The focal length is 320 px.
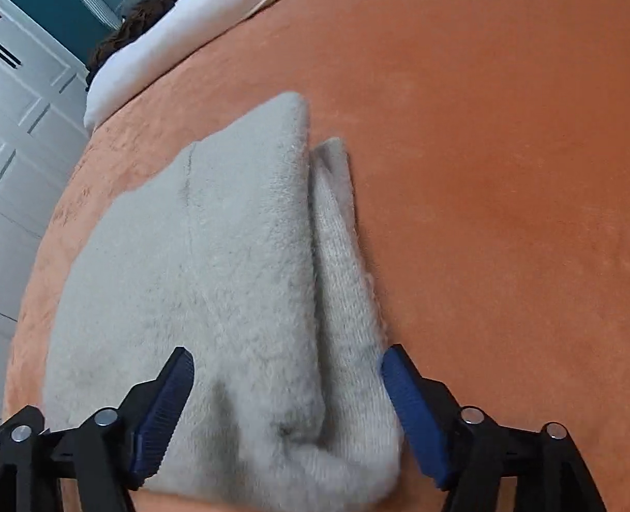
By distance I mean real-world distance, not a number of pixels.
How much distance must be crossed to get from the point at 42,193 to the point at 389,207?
1.586 meters

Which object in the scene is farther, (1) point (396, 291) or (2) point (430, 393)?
(1) point (396, 291)

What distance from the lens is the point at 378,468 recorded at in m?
0.101

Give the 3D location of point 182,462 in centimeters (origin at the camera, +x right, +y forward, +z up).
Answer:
(-6.2, 12.2, -10.0)

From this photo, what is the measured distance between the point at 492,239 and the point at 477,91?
126mm

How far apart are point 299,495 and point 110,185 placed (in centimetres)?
50.3

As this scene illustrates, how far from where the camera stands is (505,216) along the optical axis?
0.145 metres

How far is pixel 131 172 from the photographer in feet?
1.329

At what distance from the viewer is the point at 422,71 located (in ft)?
0.745

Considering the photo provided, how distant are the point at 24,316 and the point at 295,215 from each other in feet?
1.959

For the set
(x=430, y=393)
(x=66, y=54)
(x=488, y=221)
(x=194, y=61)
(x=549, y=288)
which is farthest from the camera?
(x=66, y=54)

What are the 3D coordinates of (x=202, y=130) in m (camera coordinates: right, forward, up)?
(-0.131, 0.347, 0.153)

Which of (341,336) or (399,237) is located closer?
(341,336)

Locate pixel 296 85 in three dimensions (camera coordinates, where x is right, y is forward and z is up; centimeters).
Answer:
(-1.6, 29.9, 17.6)

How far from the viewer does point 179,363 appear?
105mm

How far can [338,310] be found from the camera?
13.5 cm

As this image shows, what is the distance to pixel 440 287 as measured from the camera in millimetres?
144

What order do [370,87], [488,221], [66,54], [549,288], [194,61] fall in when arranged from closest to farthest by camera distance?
[549,288] < [488,221] < [370,87] < [194,61] < [66,54]

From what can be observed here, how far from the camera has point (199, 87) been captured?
454 mm

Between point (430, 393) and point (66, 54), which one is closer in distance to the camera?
point (430, 393)

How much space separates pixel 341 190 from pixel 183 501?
22.7cm

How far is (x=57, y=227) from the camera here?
0.500 meters

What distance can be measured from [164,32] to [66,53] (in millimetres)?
1503
